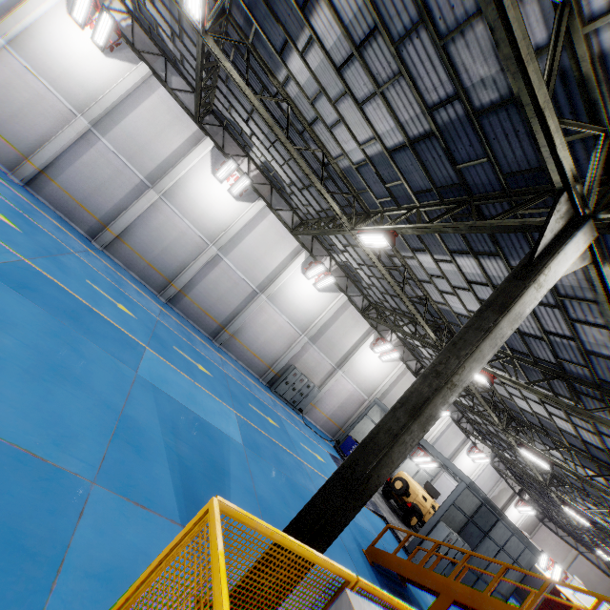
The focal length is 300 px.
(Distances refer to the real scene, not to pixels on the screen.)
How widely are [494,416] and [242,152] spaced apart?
20.4 metres

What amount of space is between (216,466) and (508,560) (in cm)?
1954

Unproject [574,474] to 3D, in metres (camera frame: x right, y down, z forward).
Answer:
(12.72, 8.00, 14.41)

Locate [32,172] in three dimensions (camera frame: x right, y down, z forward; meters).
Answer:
(-12.36, -6.00, 13.85)

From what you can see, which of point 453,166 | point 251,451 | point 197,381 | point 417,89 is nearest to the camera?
point 417,89

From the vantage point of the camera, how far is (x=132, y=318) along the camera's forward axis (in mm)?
11117

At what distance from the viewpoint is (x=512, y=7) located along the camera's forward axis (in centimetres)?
359

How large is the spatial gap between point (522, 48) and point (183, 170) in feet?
51.1

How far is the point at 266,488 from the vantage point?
339 inches

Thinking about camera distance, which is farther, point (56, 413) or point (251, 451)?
point (251, 451)

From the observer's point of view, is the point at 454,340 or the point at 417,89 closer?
the point at 454,340

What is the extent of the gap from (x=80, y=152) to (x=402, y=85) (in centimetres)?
1515

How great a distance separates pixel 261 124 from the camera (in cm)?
1310

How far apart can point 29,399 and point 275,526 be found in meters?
5.92

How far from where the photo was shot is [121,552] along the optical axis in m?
4.02

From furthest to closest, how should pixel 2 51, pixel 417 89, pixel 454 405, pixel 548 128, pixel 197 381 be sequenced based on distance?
pixel 454 405
pixel 2 51
pixel 197 381
pixel 417 89
pixel 548 128

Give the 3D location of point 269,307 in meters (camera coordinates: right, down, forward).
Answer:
(-2.26, 0.15, 19.25)

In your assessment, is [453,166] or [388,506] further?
[388,506]

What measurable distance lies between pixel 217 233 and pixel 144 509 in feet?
48.0

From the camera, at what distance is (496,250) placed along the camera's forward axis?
845 centimetres

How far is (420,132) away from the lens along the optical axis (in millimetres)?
7285

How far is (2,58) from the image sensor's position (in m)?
12.9

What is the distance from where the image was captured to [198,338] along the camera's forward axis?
53.6ft
